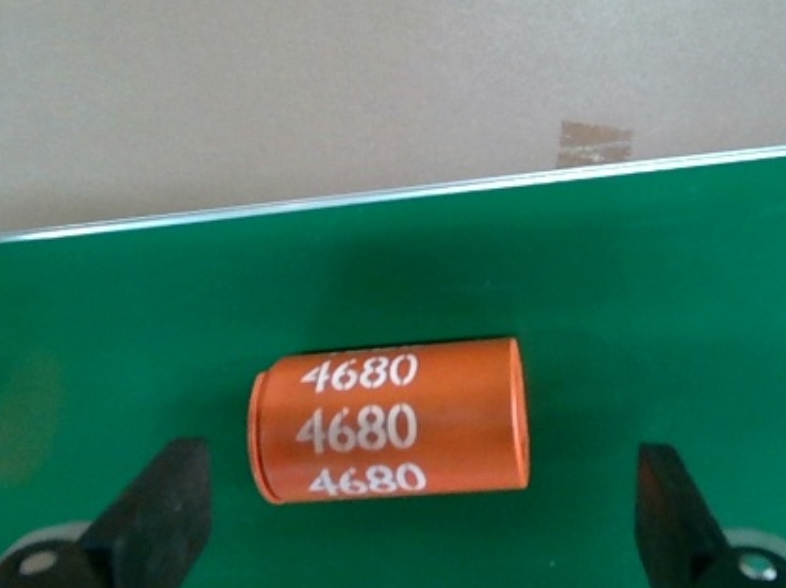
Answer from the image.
Operator: From this vantage point, how far off is the orange cylinder at (x=411, y=419) in centimetres? Tell me briefly.
Robot: Depth: 21.1 cm.
Operator: Where does the orange cylinder at (x=411, y=419) sit laterally compared with the fingertips in centimetres? Answer in a sentence.
Robot: My estimate is 0.8 cm to the left.
